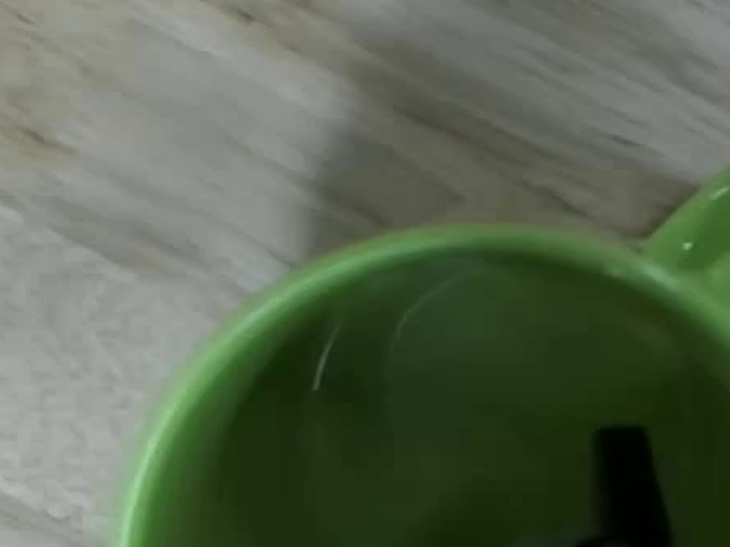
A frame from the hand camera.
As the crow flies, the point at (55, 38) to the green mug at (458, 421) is 10 cm.
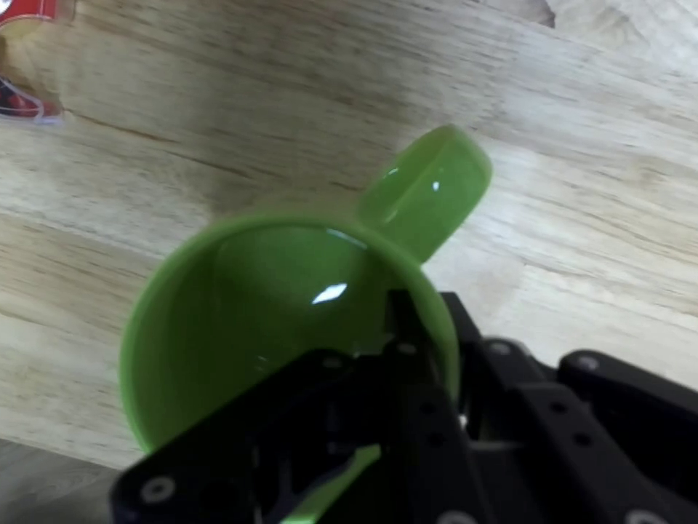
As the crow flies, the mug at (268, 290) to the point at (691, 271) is 21 cm.
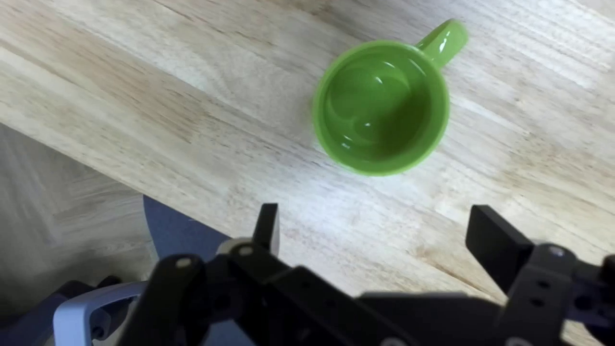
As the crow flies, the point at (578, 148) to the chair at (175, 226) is 55 cm.
